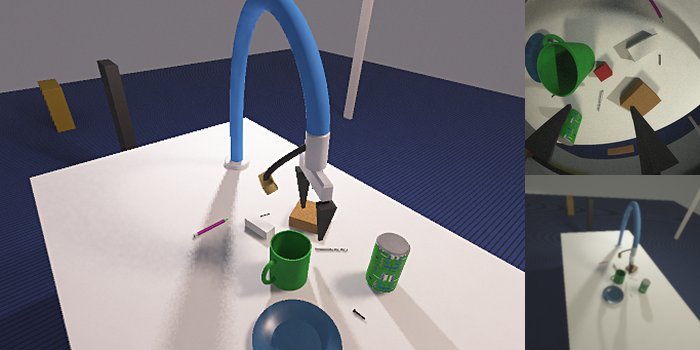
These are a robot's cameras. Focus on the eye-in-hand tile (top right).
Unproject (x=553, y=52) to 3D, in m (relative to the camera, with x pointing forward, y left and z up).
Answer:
(0.112, 0.113, 0.068)

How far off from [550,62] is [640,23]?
21.6 cm

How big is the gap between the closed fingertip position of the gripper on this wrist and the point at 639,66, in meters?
0.14

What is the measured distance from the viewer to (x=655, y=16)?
120 mm

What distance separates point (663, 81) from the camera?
0.20m

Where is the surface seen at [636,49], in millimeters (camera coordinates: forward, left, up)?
(144, -49, 77)

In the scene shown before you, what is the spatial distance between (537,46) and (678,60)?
43.8 cm

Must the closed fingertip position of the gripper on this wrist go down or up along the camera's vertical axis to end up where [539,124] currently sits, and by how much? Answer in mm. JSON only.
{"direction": "down", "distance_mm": 247}

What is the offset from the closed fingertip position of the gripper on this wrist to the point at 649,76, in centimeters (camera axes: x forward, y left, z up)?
(6.5, -12.4, 6.4)

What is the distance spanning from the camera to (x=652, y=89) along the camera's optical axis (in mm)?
218

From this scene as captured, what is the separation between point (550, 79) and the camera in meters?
0.12

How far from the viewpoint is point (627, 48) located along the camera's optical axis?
16.6cm

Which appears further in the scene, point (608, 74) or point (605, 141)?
point (605, 141)

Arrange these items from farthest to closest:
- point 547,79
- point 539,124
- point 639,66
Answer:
point 539,124, point 639,66, point 547,79

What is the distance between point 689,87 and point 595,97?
363mm

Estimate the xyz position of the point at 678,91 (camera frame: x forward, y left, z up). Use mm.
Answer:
(222, -246, -16)

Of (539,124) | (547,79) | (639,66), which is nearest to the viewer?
(547,79)

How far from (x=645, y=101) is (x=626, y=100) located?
0.05 metres

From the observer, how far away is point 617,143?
72.71 inches

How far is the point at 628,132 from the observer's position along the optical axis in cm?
33.3

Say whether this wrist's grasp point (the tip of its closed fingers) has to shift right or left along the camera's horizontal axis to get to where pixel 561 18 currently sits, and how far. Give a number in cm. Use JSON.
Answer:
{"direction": "left", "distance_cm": 11.2}

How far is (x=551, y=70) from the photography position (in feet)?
0.42

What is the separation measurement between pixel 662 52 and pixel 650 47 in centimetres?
5.6

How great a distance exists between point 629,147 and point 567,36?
266.1 centimetres

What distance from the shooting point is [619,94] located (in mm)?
226

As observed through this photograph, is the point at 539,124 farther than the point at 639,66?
Yes
